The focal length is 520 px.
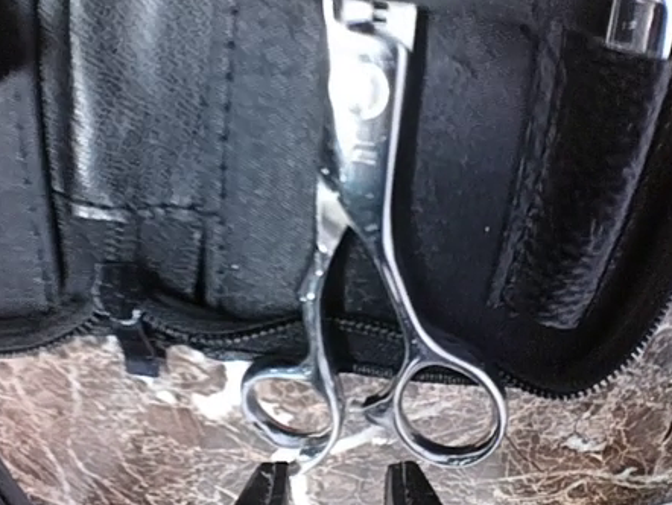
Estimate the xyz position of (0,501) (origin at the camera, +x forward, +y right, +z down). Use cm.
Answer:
(17.6, -14.4, 11.0)

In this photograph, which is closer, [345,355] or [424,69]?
[424,69]

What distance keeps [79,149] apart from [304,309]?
0.05 m

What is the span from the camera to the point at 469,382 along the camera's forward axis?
120 millimetres

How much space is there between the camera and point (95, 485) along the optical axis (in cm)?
15.7

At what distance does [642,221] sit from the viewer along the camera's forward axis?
0.289ft

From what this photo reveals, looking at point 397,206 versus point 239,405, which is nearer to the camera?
point 397,206

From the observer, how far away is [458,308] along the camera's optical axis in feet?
0.33

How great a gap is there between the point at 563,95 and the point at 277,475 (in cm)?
8.2

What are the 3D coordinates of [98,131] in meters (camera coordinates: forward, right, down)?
(0.081, -0.041, -0.020)

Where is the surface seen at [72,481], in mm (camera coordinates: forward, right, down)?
(157, -93, 82)

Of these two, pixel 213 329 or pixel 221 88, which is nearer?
pixel 221 88

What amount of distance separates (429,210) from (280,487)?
0.06 m

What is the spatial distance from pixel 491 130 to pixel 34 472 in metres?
0.18

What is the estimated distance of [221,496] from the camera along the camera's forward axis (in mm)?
153

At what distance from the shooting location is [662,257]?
8.6 cm

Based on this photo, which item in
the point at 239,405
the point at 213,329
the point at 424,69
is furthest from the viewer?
the point at 239,405

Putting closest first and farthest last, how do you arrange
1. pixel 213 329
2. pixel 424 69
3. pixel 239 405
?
pixel 424 69
pixel 213 329
pixel 239 405

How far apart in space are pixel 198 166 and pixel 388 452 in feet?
0.31

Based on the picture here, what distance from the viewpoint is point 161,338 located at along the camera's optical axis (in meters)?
0.11

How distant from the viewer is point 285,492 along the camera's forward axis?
0.290ft

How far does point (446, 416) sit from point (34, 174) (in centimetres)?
11.0

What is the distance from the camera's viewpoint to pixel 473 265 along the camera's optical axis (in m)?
0.10
